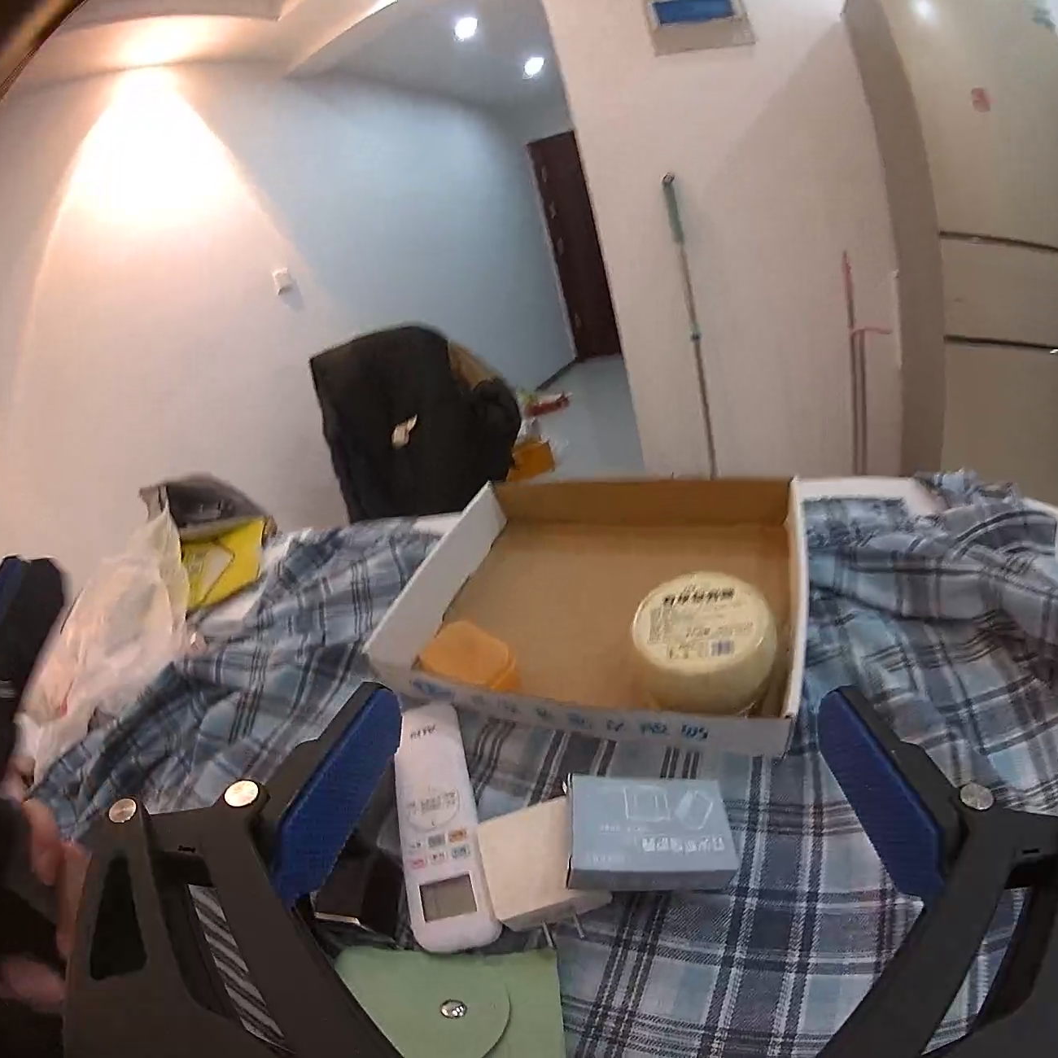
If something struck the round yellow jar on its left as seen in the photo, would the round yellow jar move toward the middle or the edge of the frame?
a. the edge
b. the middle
a
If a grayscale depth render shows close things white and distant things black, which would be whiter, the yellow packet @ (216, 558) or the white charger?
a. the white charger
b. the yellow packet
a
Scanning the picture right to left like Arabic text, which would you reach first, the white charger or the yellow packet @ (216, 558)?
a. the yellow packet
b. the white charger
b
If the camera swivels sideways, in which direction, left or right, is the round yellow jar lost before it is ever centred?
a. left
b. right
a
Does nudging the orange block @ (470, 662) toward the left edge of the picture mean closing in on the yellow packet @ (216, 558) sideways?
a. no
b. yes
b
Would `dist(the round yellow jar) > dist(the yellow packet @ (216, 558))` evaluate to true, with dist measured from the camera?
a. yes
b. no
b
